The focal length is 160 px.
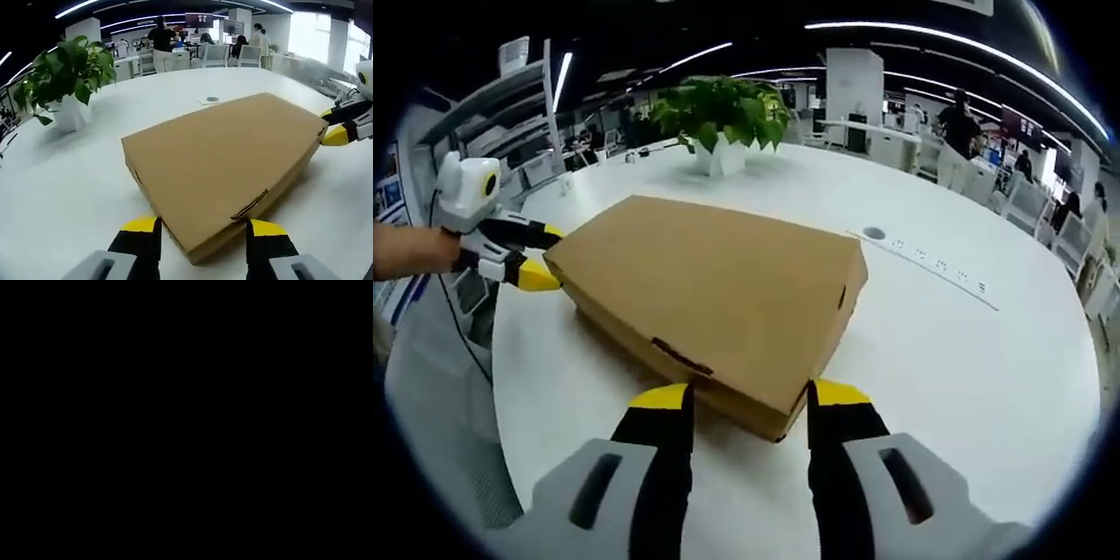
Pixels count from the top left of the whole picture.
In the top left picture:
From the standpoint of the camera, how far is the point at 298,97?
21.39 inches

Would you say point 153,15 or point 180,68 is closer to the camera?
point 180,68

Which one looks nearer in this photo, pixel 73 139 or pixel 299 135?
pixel 299 135

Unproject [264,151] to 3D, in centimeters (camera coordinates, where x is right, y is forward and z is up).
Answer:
(7.7, 14.2, -1.1)

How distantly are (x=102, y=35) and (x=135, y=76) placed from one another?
13.166ft

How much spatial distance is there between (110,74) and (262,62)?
11.191ft

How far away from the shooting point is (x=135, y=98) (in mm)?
595

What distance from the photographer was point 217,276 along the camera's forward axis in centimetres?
12.4

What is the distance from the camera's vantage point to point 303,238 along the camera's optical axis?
0.14 m

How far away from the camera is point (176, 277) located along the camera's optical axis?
127 millimetres

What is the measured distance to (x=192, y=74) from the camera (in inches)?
33.00

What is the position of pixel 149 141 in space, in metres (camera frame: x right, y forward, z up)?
(-0.040, 0.169, -0.002)

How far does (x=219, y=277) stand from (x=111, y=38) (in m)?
7.01

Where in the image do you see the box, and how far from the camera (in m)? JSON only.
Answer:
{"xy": [220, 168], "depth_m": 0.130}

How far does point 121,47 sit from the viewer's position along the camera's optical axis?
4.32 metres

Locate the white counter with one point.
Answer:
(55,191)

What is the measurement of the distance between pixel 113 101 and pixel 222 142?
0.59 metres

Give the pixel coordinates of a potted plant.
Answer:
(70, 78)

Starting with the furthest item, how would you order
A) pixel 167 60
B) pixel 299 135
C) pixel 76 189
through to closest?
1. pixel 167 60
2. pixel 76 189
3. pixel 299 135

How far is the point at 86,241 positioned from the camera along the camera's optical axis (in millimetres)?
160
